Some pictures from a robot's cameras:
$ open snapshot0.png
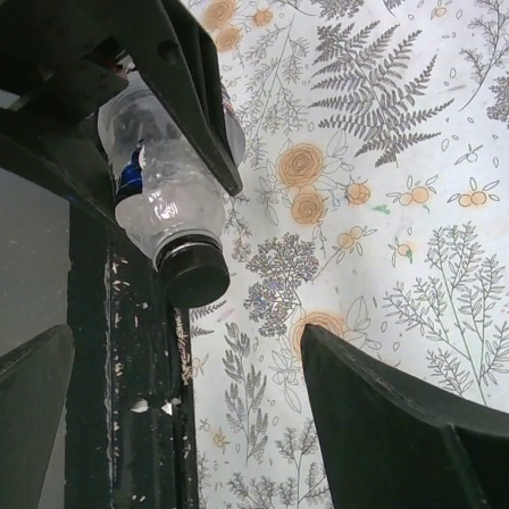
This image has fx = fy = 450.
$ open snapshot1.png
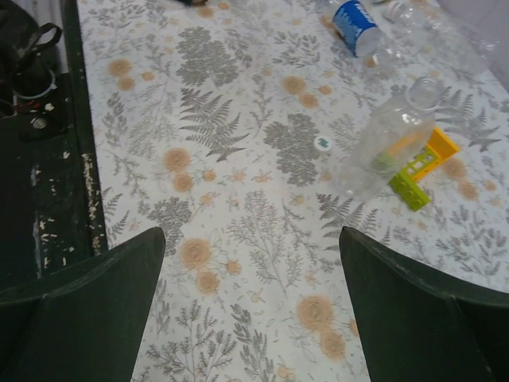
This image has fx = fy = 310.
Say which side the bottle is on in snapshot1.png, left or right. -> right
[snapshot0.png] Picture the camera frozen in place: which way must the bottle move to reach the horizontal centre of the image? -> right
